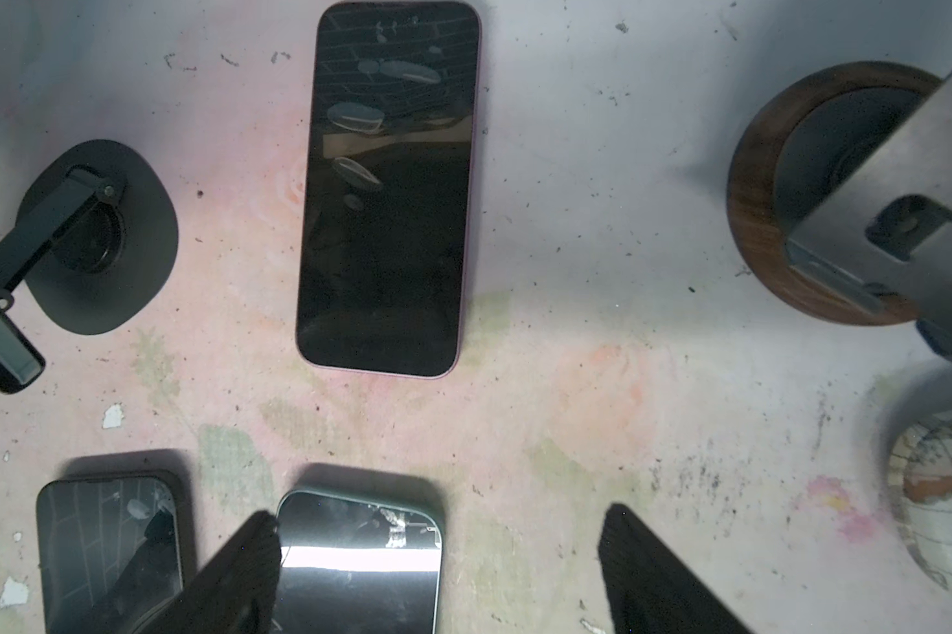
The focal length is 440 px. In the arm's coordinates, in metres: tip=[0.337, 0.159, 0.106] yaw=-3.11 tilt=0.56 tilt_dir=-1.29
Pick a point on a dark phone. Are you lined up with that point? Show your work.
Dark phone: pixel (103, 545)
Going straight down, the gripper lands at: (461, 422)
Gap right in the picture: about -0.160 m
Gap up in the picture: about -0.053 m
Picture right, in the arm's axes = (cos(yaw), sin(yaw)) = (cos(-3.11), sin(-3.11)) = (-1.000, -0.032)
Picture up, in the arm's axes = (-sin(yaw), cos(yaw)) = (0.032, -1.000)
Move = gap right * picture right + gap up * picture up = -0.160 * (-1.000, -0.032) + (-0.053) * (0.032, -1.000) = (0.158, 0.058) m
Goal = tip + move = (0.337, 0.159) + (0.158, 0.058) = (0.495, 0.217) m
Length of the move = sqrt(0.158^2 + 0.058^2) = 0.168 m
Lined up (within 0.02 m)? 0.168 >= 0.02, so no
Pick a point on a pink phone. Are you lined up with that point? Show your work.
Pink phone: pixel (385, 189)
Going straight down, the gripper lands at: (461, 422)
Gap right in the picture: about -0.030 m
Gap up in the picture: about 0.091 m
Picture right, in the arm's axes = (cos(yaw), sin(yaw)) = (cos(-3.11), sin(-3.11)) = (-1.000, -0.032)
Picture up, in the arm's axes = (-sin(yaw), cos(yaw)) = (0.032, -1.000)
Move = gap right * picture right + gap up * picture up = -0.030 * (-1.000, -0.032) + 0.091 * (0.032, -1.000) = (0.033, -0.090) m
Goal = tip + move = (0.337, 0.159) + (0.033, -0.090) = (0.370, 0.069) m
Length of the move = sqrt(0.033^2 + (-0.090)^2) = 0.096 m
Lined up (within 0.02 m)? 0.096 >= 0.02, so no
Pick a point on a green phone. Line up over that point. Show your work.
Green phone: pixel (359, 568)
Going straight down, the gripper lands at: (461, 422)
Gap right in the picture: about -0.043 m
Gap up in the picture: about -0.057 m
Picture right, in the arm's axes = (cos(yaw), sin(yaw)) = (cos(-3.11), sin(-3.11)) = (-1.000, -0.032)
Picture up, in the arm's axes = (-sin(yaw), cos(yaw)) = (0.032, -1.000)
Move = gap right * picture right + gap up * picture up = -0.043 * (-1.000, -0.032) + (-0.057) * (0.032, -1.000) = (0.041, 0.058) m
Goal = tip + move = (0.337, 0.159) + (0.041, 0.058) = (0.378, 0.217) m
Length of the move = sqrt(0.041^2 + 0.058^2) = 0.071 m
Lined up before the move (within 0.02 m)? 0.071 >= 0.02, so no
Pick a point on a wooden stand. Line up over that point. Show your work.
Wooden stand: pixel (770, 196)
Going straight down, the gripper lands at: (461, 422)
Gap right in the picture: about 0.118 m
Gap up in the picture: about 0.083 m
Picture right, in the arm's axes = (cos(yaw), sin(yaw)) = (cos(-3.11), sin(-3.11)) = (-1.000, -0.032)
Picture up, in the arm's axes = (-sin(yaw), cos(yaw)) = (0.032, -1.000)
Move = gap right * picture right + gap up * picture up = 0.118 * (-1.000, -0.032) + 0.083 * (0.032, -1.000) = (-0.115, -0.087) m
Goal = tip + move = (0.337, 0.159) + (-0.115, -0.087) = (0.222, 0.072) m
Length of the move = sqrt((-0.115)^2 + (-0.087)^2) = 0.144 m
Lined up before the move (within 0.02 m)? 0.144 >= 0.02, so no
